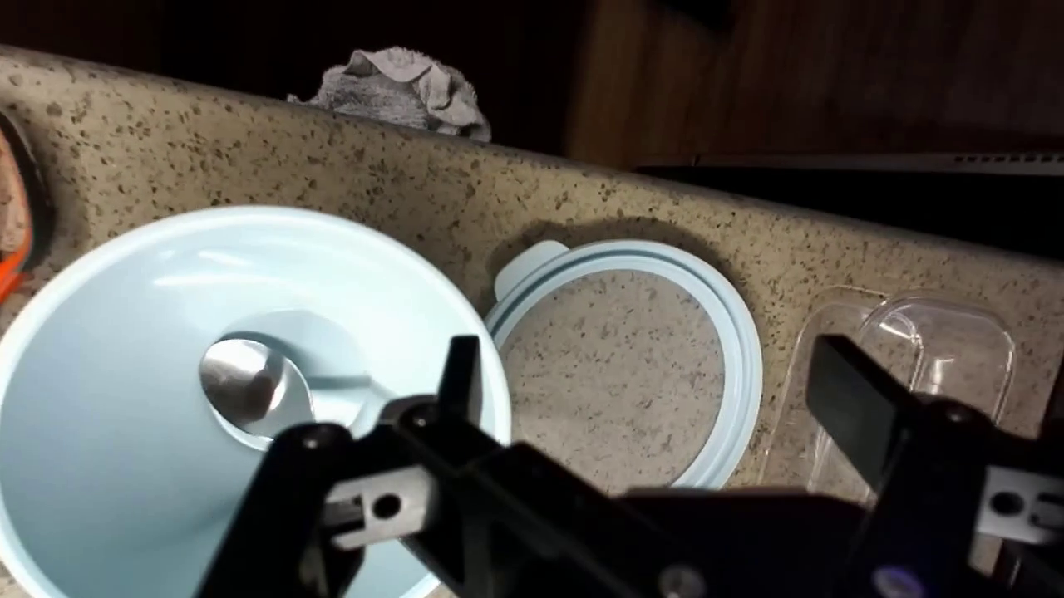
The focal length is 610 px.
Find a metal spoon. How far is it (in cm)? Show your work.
Pixel: (256, 389)
Edge pixels: (211, 404), (297, 368)
Span in pixels = √((297 - 211)² + (404 - 368)²) = 93 px
Physical span ≈ 4.2 cm
Distance = focal length · physical span / span in pixels = 610 · 4.2 / 93 = 27.5 cm
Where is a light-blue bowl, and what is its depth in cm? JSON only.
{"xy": [127, 470], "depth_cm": 25.8}
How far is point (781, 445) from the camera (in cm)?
40.5
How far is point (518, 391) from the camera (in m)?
0.34
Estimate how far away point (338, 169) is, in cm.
29.0
